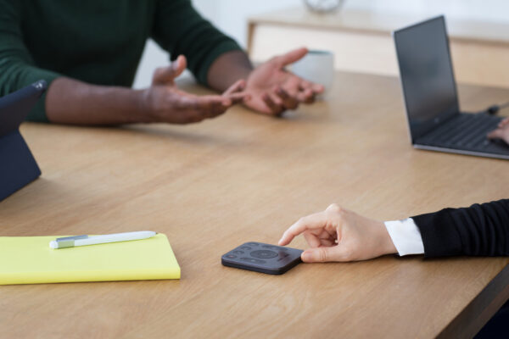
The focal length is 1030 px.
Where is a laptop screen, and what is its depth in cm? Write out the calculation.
Location: (426, 75)
Endpoints: (422, 22), (430, 130)
Size in pixels = √((430 − 422)² + (130 − 22)²) = 108 px
True size ≈ 19.2 cm
Distance from the camera = focal length × true size / size in pixels = 1030 × 19.2 / 108 = 183.1 cm
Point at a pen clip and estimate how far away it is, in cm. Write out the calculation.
Location: (69, 241)
Endpoints: (58, 244), (87, 236)
Size in pixels = √((87 − 58)² + (244 − 236)²) = 30 px
True size ≈ 3.7 cm
Distance from the camera = focal length × true size / size in pixels = 1030 × 3.7 / 30 = 127.0 cm
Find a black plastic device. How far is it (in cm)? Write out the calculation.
Location: (262, 258)
Endpoints: (221, 257), (299, 258)
Size in pixels = √((299 − 221)² + (258 − 257)²) = 78 px
True size ≈ 9.4 cm
Distance from the camera = focal length × true size / size in pixels = 1030 × 9.4 / 78 = 124.1 cm
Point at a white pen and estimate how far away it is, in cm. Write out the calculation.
Location: (99, 239)
Endpoints: (49, 244), (156, 233)
Size in pixels = √((156 − 49)² + (244 − 233)²) = 108 px
True size ≈ 13.0 cm
Distance from the camera = focal length × true size / size in pixels = 1030 × 13.0 / 108 = 124.0 cm
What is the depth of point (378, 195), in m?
1.464
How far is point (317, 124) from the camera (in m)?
1.882
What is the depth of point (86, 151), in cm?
166.4
